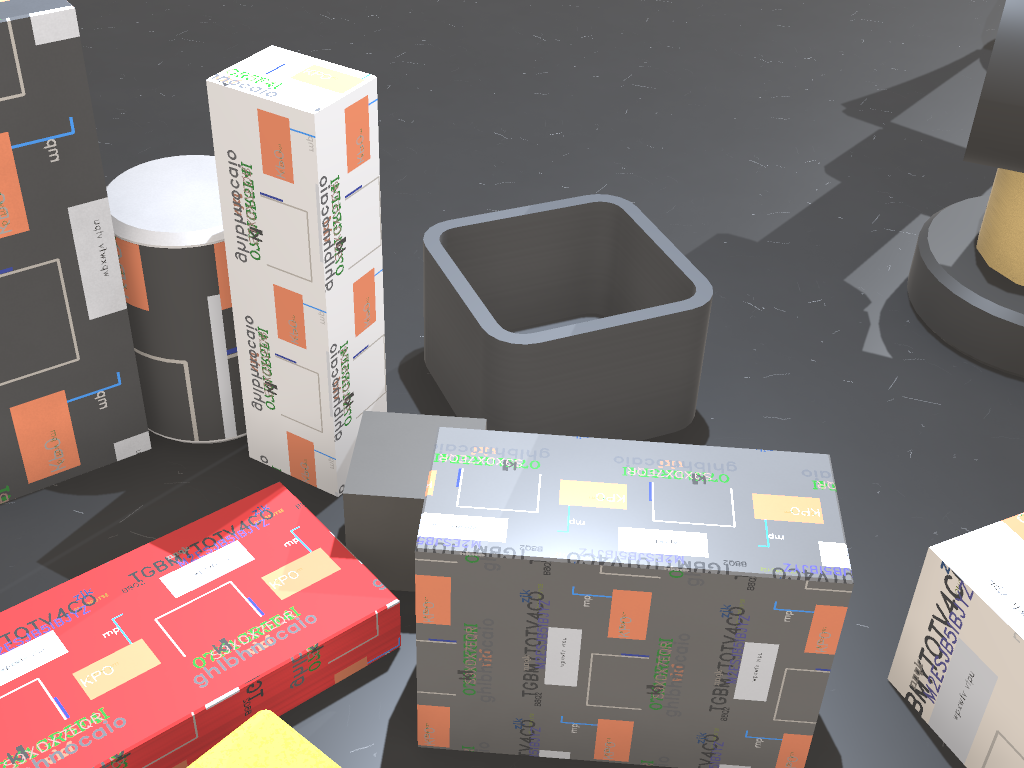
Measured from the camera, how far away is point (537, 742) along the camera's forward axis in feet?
1.50

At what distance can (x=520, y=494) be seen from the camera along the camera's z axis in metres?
0.43

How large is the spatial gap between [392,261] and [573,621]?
34.3 cm

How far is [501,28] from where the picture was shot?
0.98m

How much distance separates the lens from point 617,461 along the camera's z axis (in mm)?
441

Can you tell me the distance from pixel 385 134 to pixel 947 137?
36.7 cm

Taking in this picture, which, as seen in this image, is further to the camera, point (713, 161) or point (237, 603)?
point (713, 161)

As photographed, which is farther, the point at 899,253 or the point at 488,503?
the point at 899,253

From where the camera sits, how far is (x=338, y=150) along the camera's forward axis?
18.79 inches

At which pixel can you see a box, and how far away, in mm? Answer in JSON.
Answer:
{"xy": [626, 599], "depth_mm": 412}

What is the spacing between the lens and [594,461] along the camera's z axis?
1.446 ft

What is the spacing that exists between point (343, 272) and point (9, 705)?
19.5 centimetres

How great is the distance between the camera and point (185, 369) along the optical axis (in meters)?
0.56

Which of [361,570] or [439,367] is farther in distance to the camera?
[439,367]

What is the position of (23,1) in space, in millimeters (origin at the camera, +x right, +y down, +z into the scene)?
(-173, -135, 465)

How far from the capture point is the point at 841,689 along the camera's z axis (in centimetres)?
49.2

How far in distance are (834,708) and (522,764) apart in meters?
0.12

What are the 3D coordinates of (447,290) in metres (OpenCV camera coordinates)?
(-0.029, -0.042, 0.585)
